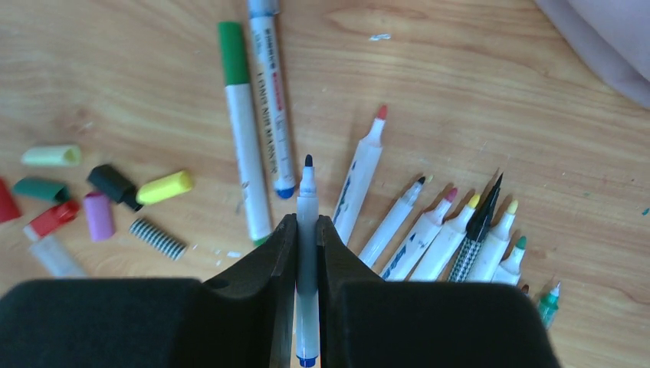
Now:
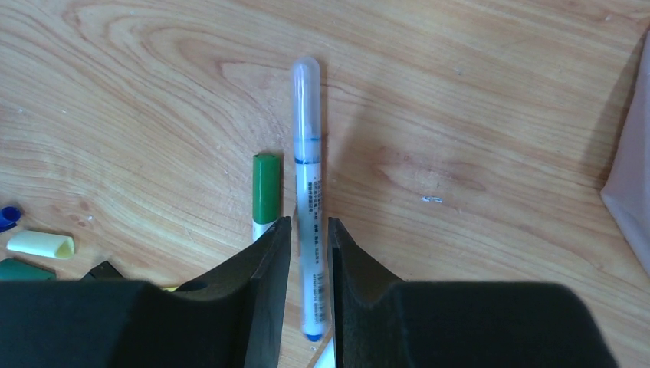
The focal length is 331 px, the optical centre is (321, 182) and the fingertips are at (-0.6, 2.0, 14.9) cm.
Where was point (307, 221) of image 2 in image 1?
[270, 85]
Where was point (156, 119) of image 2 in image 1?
[130, 14]
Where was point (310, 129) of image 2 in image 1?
out of view
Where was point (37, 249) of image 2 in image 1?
[47, 157]
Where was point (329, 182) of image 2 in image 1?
[286, 40]
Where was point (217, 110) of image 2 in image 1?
out of view
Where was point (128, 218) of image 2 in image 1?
[121, 117]
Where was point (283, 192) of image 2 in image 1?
[248, 59]
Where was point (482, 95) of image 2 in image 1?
out of view
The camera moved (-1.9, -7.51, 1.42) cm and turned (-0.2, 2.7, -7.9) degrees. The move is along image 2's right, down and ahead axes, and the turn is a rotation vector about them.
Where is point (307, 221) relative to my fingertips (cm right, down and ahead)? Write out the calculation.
Same point in image 1: (270, 85)
Lens distortion: small
Corrected for the turn = (270, 85) rotated by (0.2, -2.7, 7.9) degrees = (268, 76)
Shift in y = 76 − 221 = -145 px
Pixels from centre = 76 − 182 = -106 px
Depth = (focal length × move down − pixels from centre × move ahead) ÷ shift = (331 × (-7.51) − (-106) × 1.42) ÷ (-145) = (-2485.81 − (-150.52)) ÷ (-145) = -2335.29 ÷ (-145) = 16.1 cm
Right of the camera = (x − centre x) × depth ÷ focal length = (307 − 321) × 16.1 ÷ 331 = -0.7 cm
Down from the camera = (y − centre y) × depth ÷ focal length = (221 − 182) × 16.1 ÷ 331 = 1.9 cm
Offset = (right, down, depth) − fingertips = (-0.7, 1.9, 16.1) − (-0.6, 2.0, 14.9) = (-0.1, -0.1, 1.2) cm
Is that point where the fingertips would close? maybe
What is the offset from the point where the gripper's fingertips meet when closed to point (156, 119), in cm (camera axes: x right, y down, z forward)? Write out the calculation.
Same point in image 1: (130, 14)
Lens distortion: small
Corrected for the turn = (130, 14) rotated by (0.2, -2.7, 7.9) degrees = (134, -19)
Shift in y = -19 − 119 = -138 px
Pixels from centre = -19 − 182 = -201 px
Depth = (focal length × move down − pixels from centre × move ahead) ÷ shift = (331 × (-7.51) − (-201) × 1.42) ÷ (-138) = (-2485.81 − (-285.42)) ÷ (-138) = -2200.39 ÷ (-138) = 15.9 cm
Right of the camera = (x − centre x) × depth ÷ focal length = (156 − 321) × 15.9 ÷ 331 = -7.9 cm
Down from the camera = (y − centre y) × depth ÷ focal length = (119 − 182) × 15.9 ÷ 331 = -3.0 cm
Offset = (right, down, depth) − fingertips = (-7.9, -3.0, 15.9) − (-0.6, 2.0, 14.9) = (-7.3, -5.0, 1.0) cm
Is that point where the fingertips would close? no
